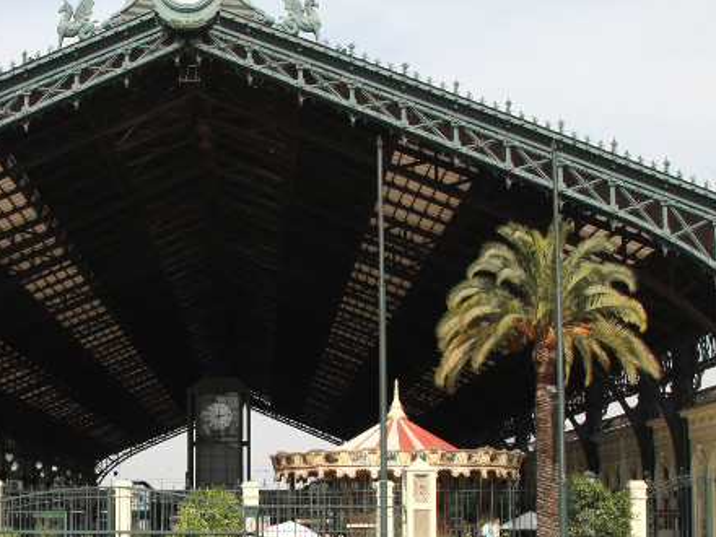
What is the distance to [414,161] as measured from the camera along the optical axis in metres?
49.3

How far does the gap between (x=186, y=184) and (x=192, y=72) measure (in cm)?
1312

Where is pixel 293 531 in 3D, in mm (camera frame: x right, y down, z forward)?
(-1691, 6863, 44414)

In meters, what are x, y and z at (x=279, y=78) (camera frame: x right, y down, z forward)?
(-2.00, -4.81, 42.74)

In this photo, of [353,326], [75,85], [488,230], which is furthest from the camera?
[353,326]

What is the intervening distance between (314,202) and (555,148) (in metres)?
16.8

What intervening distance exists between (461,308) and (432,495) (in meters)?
17.9

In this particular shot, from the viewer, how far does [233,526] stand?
4318 centimetres

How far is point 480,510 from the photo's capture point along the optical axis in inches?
2092

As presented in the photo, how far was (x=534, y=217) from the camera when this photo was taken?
4977 cm

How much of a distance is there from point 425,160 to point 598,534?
11484mm

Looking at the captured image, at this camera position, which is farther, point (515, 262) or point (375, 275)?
point (375, 275)

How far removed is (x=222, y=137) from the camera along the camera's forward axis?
51.0 meters

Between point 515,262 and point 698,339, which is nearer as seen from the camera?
point 515,262

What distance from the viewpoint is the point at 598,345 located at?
4469 centimetres

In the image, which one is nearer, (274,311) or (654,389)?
(654,389)

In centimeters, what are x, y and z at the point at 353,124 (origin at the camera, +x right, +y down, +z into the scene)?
(-11, -384, 4515)

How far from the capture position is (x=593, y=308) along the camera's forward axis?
44.3 meters

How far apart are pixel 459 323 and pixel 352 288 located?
2324 centimetres

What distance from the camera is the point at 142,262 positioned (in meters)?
66.5

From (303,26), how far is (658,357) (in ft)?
68.5

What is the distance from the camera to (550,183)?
4393 cm

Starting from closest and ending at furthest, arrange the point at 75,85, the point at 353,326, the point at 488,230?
the point at 75,85, the point at 488,230, the point at 353,326
